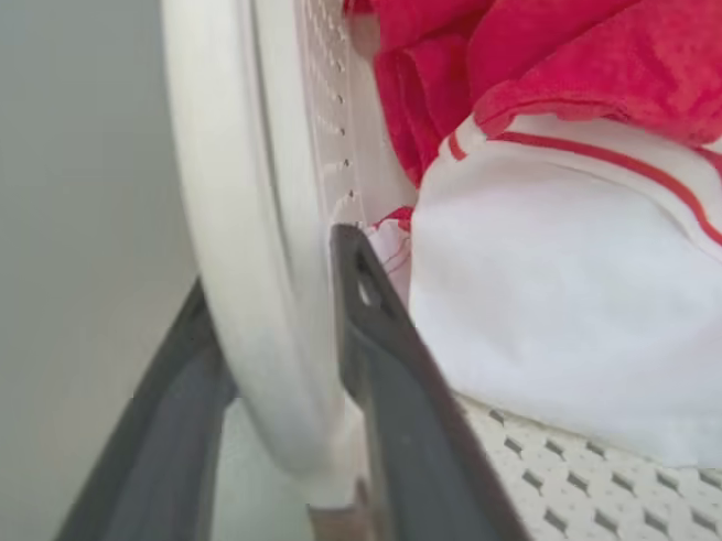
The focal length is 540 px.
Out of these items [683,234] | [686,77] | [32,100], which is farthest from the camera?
[32,100]

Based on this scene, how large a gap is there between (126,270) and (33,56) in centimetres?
9.5

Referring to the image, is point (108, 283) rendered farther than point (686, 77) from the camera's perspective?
Yes

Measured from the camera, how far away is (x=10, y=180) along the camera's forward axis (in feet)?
0.644

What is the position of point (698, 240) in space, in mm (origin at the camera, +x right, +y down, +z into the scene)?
(83, -8, 147)

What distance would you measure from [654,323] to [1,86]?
23.8cm

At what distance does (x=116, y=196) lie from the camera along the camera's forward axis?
203 mm

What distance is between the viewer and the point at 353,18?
156mm

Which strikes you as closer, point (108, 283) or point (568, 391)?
point (568, 391)

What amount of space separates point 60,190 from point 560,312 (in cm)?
18.4

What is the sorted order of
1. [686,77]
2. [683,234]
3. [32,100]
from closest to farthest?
[686,77] → [683,234] → [32,100]

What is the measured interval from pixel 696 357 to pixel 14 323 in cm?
23.4

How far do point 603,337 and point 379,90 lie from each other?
93mm

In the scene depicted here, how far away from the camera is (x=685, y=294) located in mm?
149

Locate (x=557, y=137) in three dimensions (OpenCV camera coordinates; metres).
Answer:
(0.049, -0.034, 0.142)

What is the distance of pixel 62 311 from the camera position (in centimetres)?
20.8

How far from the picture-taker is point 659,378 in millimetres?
151

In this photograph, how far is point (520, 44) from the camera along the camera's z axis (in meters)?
0.145

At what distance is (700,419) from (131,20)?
22.3 centimetres

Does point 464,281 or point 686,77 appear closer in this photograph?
point 686,77

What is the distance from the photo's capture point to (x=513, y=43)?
0.145 metres

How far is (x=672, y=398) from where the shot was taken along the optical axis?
0.148m

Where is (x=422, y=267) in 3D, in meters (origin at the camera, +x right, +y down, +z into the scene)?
(0.016, -0.001, 0.154)
